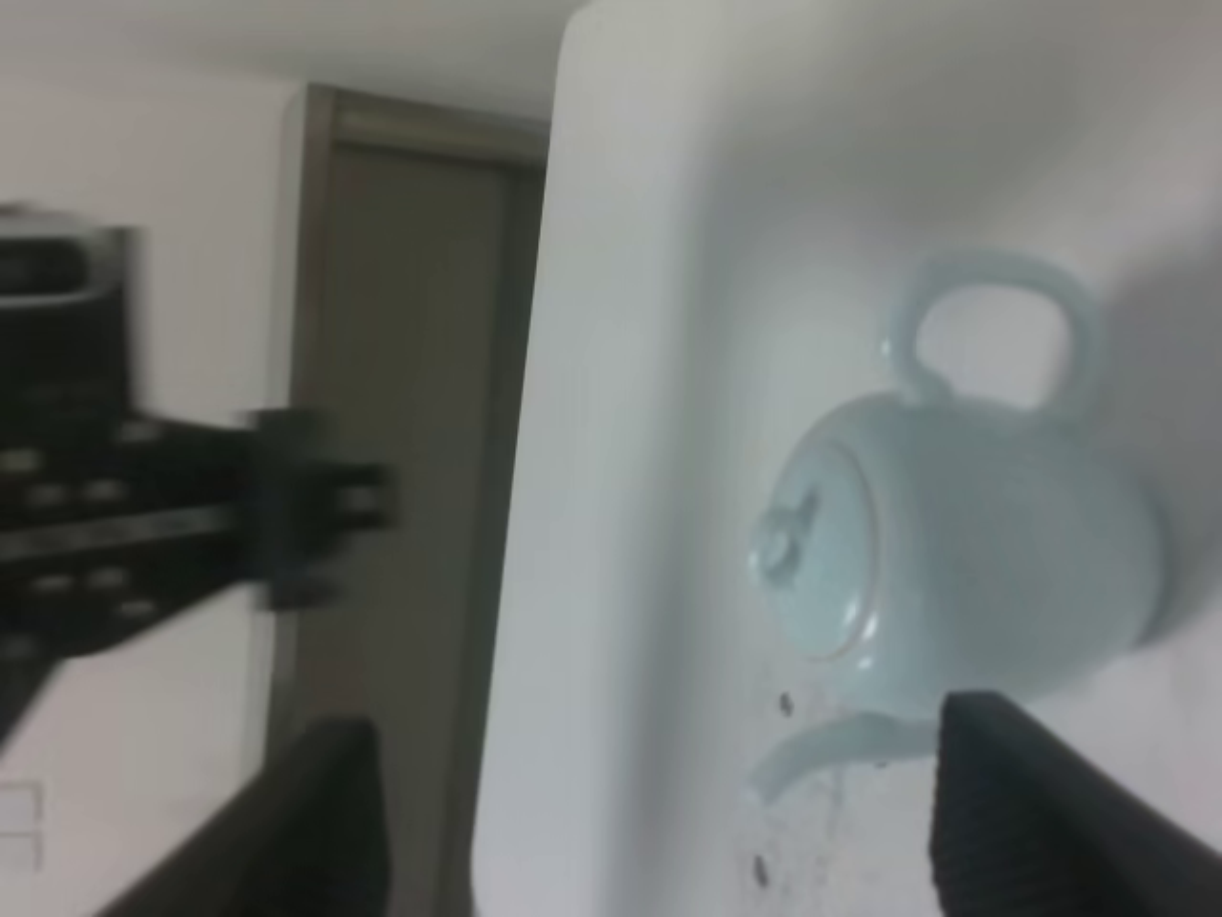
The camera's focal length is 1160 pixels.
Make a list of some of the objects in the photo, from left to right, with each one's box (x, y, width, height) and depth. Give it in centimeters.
gray door: [288, 143, 254, 774]; 103.1 cm
light blue teapot: [748, 250, 417, 550]; 22.3 cm

